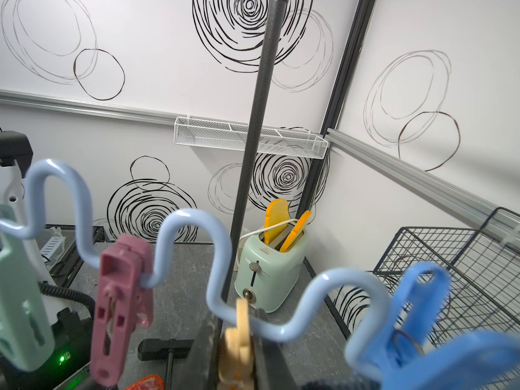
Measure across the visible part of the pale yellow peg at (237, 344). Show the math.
Real span ≈ 1.1 cm
Endpoints: (221, 344), (252, 344)
Apparent span = 252 − 221 = 31 px
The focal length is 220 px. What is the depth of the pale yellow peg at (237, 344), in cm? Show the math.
Distance = focal length × real span / apparent span = 220 × 1.1 / 31 = 7.8 cm
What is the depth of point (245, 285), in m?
0.56
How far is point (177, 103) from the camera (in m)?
0.63
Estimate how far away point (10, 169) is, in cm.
22.9
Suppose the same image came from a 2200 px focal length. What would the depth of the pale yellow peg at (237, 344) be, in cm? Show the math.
Distance = focal length × real span / apparent span = 2200 × 1.1 / 31 = 78.1 cm
